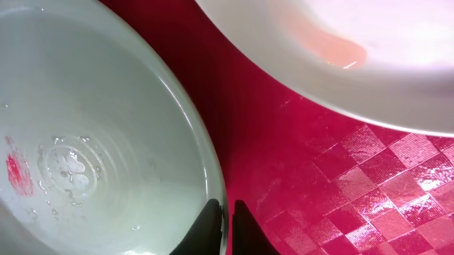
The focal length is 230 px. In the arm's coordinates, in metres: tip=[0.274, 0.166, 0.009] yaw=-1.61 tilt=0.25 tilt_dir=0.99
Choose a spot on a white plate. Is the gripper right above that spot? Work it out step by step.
White plate: at (111, 176)
Spot straight below the gripper: (231, 190)
Gap right in the image ≈ -0.064 m
Gap up in the image ≈ 0.000 m
Image right, in the arm's axes = (cos(yaw), sin(yaw)) = (cos(-1.61), sin(-1.61)) = (-0.039, -0.999)
Image up, in the arm's axes = (-sin(yaw), cos(yaw)) = (0.999, -0.039)
Move = gap right × image right + gap up × image up = -0.064 × (-0.039, -0.999) + 0.000 × (0.999, -0.039) = (0.002, 0.064) m
Target = tip + move = (0.274, 0.166) + (0.002, 0.064) = (0.276, 0.230) m
Distance to move = √(0.002² + 0.064²) = 0.064 m
Lined up (within 0.02 m)? 0.064 ≥ 0.02, so no
